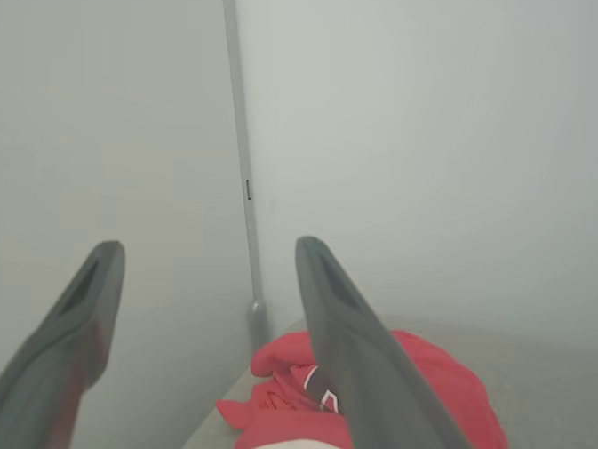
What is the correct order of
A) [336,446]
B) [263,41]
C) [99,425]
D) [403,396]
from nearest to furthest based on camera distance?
[403,396]
[336,446]
[99,425]
[263,41]

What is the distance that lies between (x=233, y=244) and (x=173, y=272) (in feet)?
0.510

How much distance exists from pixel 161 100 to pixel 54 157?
0.178 meters

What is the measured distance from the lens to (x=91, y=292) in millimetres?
84

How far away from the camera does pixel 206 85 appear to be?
0.625m

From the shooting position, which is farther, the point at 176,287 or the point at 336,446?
the point at 176,287

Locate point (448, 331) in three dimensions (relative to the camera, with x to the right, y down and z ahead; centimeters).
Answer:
(16.5, 11.9, 52.1)

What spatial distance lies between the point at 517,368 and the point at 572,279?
24.1cm

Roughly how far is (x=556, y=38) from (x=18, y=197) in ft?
2.029

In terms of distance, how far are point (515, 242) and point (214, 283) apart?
17.12 inches

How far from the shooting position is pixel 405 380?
2.78 inches

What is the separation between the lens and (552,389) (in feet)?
1.357

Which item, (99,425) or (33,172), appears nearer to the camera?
(33,172)

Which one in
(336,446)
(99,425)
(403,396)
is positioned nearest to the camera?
(403,396)

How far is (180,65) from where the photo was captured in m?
0.569

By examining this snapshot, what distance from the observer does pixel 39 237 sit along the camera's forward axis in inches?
15.71

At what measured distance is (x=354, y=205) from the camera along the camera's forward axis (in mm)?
712

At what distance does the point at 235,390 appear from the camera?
1.514 feet

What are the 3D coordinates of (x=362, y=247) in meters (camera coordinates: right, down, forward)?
(0.099, 0.037, 0.730)

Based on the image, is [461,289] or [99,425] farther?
[461,289]

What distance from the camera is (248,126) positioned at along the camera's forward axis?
74.0cm

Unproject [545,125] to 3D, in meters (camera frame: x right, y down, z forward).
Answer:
(0.300, -0.122, 0.582)

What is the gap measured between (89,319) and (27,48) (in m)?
0.403
